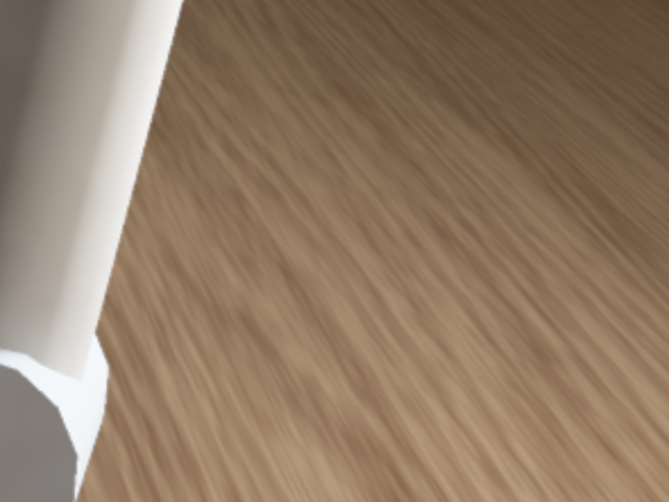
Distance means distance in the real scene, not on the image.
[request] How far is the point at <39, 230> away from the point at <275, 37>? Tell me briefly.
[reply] Around 50.6 inches, point to point.
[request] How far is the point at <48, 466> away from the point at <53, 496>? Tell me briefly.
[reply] Around 0.3 inches, point to point.
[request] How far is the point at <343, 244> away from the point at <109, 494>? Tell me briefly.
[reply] Around 18.2 inches, point to point.
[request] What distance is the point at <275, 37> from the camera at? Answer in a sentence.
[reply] I'd say 69.2 inches.
